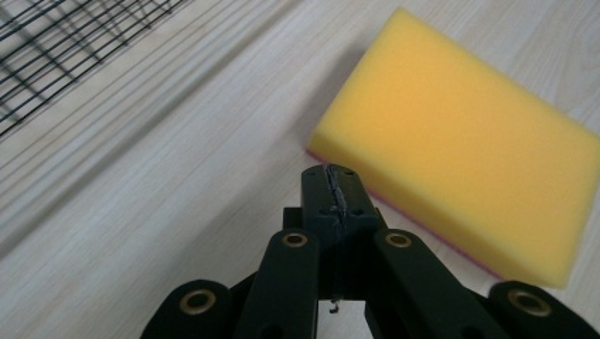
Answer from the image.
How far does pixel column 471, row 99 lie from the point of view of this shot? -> 126 millimetres
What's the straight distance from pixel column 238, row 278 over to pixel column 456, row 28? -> 174 millimetres
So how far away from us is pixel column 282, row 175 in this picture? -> 137 millimetres
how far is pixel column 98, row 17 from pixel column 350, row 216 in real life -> 149 millimetres
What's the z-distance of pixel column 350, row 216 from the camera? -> 76 millimetres
